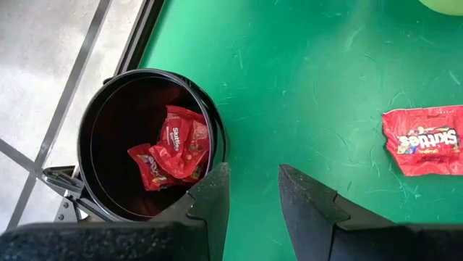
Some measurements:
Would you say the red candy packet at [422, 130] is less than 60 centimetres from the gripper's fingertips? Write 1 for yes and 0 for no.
1
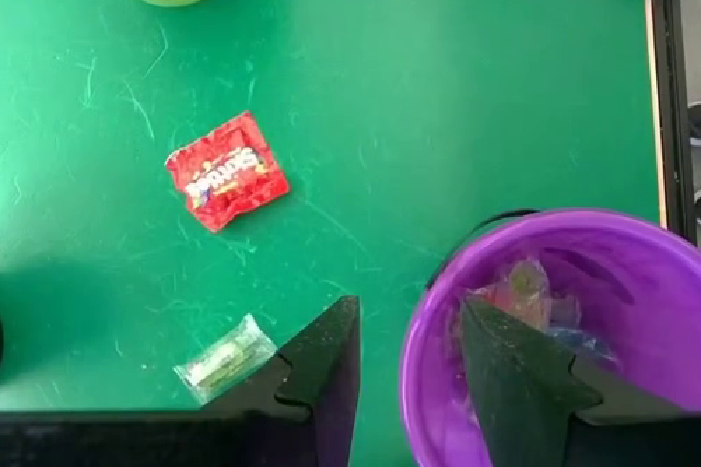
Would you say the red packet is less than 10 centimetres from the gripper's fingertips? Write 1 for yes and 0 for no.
0
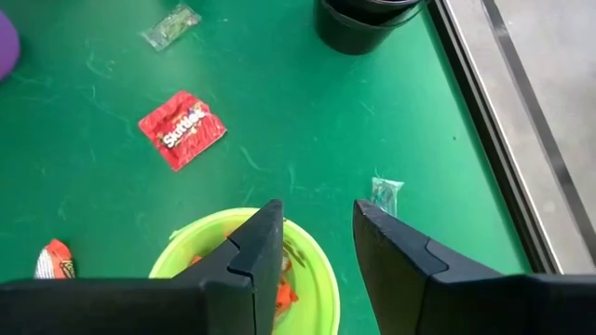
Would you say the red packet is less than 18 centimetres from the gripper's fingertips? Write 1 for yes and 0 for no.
0
